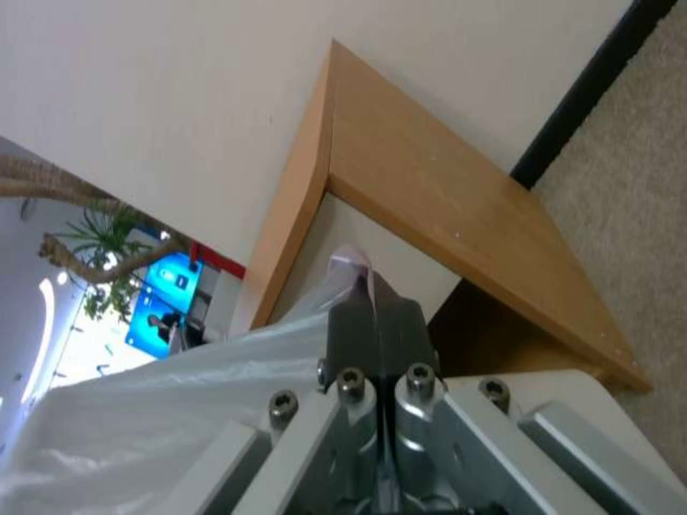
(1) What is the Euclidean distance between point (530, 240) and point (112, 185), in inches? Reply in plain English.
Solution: About 29.9 inches, straight-line.
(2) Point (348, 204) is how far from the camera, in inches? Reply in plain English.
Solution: I'd estimate 11.7 inches.
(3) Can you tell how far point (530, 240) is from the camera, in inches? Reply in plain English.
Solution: Depth: 18.9 inches.
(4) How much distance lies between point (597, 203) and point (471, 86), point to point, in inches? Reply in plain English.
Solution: It comes to 9.8 inches.
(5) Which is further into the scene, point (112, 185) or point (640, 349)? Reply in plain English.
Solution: Point (112, 185) is farther.
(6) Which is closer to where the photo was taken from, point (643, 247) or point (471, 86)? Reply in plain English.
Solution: Point (643, 247) is the nearer one.
